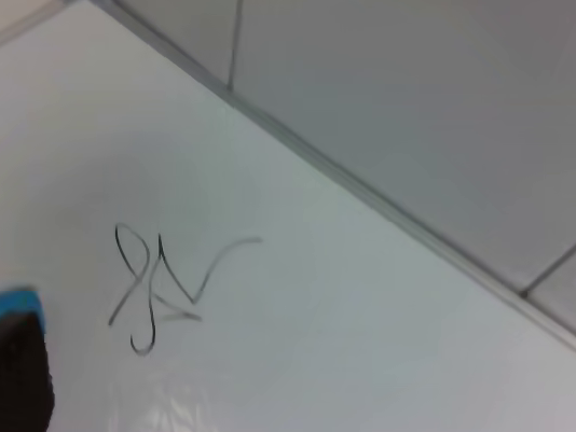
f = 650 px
Q1. From this vantage point, how far off is the scribble at pixel 159,291?
A1. 0.618 meters

Q2. I need the actual distance from pixel 236,273 to the scribble at pixel 159,291, not the on-screen one.
A2. 0.076 meters

Q3. Is pixel 104,95 or is pixel 236,273 the farther one from the camera?
A3. pixel 104,95

